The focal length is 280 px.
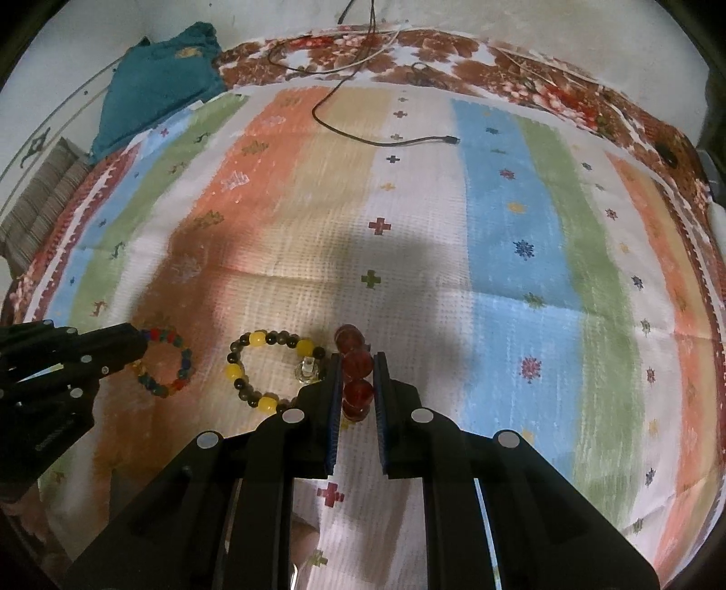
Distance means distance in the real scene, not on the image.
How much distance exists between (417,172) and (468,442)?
28.5 centimetres

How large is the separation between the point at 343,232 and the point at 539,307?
18.9 cm

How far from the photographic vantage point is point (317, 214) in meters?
0.264

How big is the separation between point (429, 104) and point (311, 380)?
437mm

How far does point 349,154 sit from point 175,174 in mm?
264

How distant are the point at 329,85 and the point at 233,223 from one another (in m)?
0.354

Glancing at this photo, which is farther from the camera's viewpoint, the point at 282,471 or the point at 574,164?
the point at 574,164

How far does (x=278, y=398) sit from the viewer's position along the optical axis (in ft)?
0.623

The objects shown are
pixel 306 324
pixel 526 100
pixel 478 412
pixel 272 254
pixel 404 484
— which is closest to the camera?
pixel 404 484

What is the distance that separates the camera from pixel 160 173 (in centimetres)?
32.9

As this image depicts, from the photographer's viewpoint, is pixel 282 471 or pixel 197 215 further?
pixel 197 215

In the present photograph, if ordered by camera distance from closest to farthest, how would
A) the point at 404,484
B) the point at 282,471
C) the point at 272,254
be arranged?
the point at 282,471, the point at 404,484, the point at 272,254

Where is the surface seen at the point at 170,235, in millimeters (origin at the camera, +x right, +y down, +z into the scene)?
(-221, -72, 262)

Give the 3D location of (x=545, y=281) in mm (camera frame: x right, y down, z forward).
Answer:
(169, -15, 218)

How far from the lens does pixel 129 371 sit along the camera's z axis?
0.618 ft

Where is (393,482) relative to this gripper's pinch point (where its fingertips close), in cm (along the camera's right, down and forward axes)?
(2.0, 8.9, 2.9)

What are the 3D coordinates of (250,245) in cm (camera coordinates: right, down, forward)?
(-10.8, -5.0, 25.2)

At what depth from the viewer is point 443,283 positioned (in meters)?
0.220

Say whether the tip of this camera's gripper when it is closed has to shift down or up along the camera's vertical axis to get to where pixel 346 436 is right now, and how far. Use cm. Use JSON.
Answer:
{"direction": "down", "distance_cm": 6.0}

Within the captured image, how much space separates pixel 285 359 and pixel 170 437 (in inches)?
5.01

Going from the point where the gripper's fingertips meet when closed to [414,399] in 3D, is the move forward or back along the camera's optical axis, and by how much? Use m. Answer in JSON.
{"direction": "back", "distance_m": 0.039}

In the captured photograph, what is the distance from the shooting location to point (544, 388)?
180mm

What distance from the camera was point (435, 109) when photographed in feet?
1.172

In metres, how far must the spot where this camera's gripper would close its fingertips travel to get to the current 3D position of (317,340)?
0.089

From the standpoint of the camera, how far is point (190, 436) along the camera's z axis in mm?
173

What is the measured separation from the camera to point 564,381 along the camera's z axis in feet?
0.590

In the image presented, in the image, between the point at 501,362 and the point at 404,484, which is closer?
the point at 404,484
